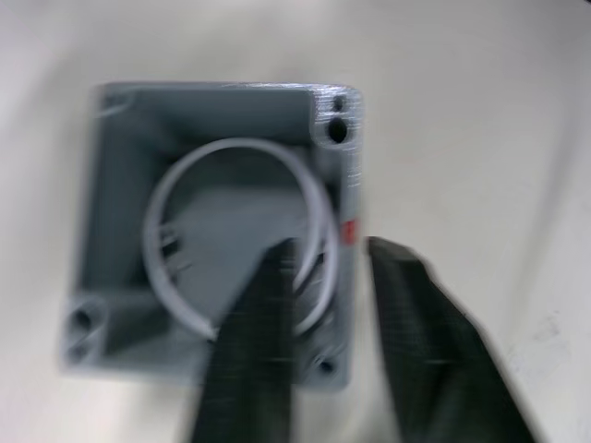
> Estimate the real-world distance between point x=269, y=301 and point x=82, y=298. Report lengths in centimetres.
5.1 cm
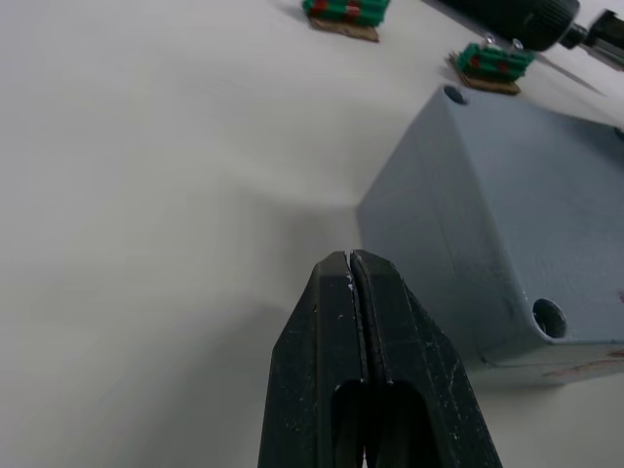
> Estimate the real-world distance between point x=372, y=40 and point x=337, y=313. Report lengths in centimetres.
20.3 cm
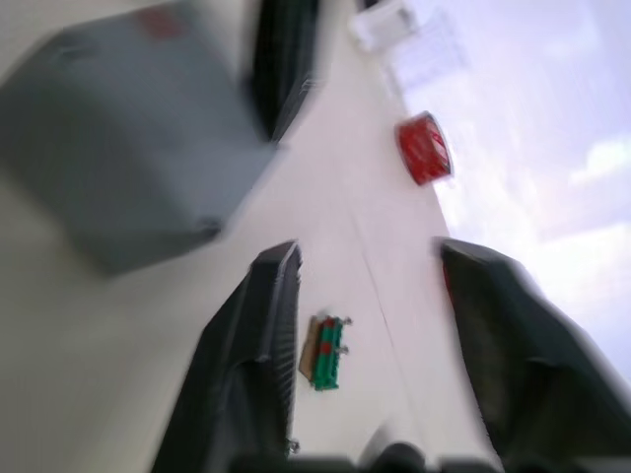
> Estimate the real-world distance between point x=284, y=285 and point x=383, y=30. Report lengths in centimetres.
60.3 cm
